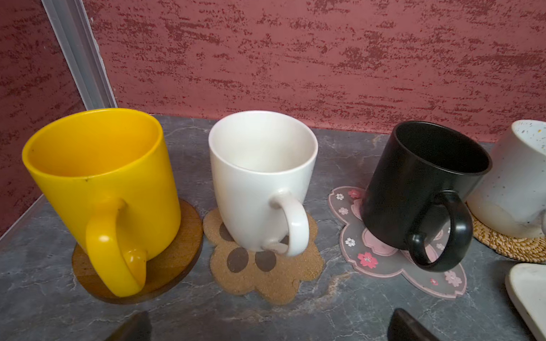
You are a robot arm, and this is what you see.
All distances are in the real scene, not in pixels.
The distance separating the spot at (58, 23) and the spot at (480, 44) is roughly 61.1 centimetres.
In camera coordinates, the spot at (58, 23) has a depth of 33.9 centimetres.
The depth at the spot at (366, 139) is 42.0 centimetres.
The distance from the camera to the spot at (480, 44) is 38.4 centimetres.
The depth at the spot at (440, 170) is 19.0 centimetres.
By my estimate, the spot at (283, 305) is 19.9 centimetres from the camera.
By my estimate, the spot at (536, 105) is 44.1 centimetres from the camera.
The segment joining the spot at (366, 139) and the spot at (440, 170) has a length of 23.8 centimetres.
